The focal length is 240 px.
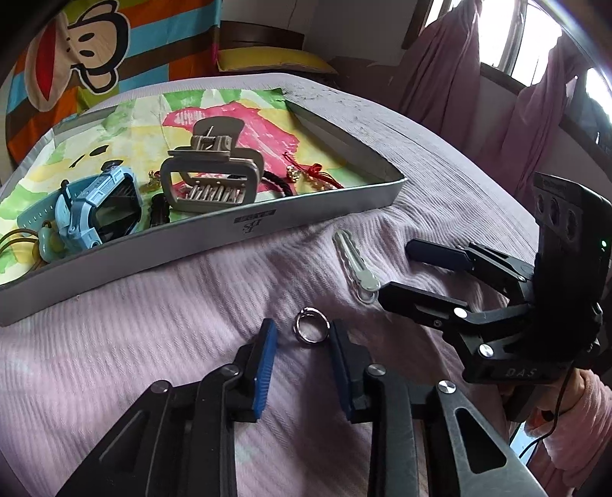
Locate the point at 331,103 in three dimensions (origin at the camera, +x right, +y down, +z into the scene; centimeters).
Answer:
(5.6, -31.6, 37.2)

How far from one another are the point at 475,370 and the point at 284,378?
0.087 m

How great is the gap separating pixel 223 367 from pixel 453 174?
1.177 feet

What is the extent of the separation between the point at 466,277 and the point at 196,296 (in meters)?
0.209

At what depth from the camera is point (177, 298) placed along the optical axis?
107 millimetres

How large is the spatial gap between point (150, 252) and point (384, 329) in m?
0.128

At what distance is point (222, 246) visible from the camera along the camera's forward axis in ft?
0.439

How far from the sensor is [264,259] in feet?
0.471

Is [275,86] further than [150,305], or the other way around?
[275,86]

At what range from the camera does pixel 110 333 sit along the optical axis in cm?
7.8

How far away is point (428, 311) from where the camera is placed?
0.109m

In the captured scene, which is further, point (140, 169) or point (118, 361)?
point (140, 169)

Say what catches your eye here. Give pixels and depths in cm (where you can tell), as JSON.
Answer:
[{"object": "small steel ring", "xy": [311, 328]}, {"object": "pink bedspread", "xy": [134, 344], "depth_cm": 8.2}]

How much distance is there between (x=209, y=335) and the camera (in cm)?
10.5

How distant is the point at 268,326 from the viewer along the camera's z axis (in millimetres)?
110

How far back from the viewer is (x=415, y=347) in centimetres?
11.7

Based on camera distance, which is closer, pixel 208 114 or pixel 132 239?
pixel 132 239

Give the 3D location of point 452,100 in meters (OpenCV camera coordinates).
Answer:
(0.625, -0.693, 0.644)
